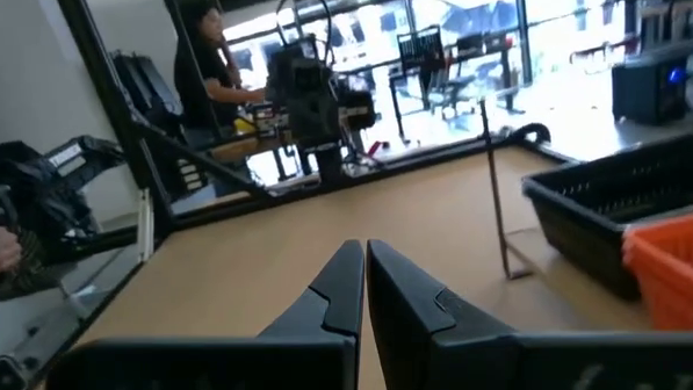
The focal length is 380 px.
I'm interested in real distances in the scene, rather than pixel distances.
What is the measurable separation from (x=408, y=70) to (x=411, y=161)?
3.10 metres

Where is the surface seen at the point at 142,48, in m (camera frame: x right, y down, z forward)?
(-1.806, -1.298, 3.325)

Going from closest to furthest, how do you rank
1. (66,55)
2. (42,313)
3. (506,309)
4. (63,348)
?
1. (506,309)
2. (63,348)
3. (42,313)
4. (66,55)

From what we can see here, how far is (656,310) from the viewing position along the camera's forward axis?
208 millimetres

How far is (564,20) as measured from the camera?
351.5 cm

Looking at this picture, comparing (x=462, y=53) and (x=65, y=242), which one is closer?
(x=65, y=242)

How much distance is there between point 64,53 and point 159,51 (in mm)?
730

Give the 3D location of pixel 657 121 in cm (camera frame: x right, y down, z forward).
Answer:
(220.8, -52.3, 273.2)

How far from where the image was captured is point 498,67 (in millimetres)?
3618

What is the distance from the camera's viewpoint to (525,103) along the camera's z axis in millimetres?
3529

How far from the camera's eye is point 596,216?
25.3cm

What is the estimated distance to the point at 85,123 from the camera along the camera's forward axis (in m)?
3.24

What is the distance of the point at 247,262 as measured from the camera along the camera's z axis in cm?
55.1

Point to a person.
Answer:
(204, 59)

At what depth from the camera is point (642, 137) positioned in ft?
8.48

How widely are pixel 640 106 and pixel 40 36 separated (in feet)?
15.41

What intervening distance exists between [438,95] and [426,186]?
3147 millimetres

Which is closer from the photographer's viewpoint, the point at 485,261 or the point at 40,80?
the point at 485,261
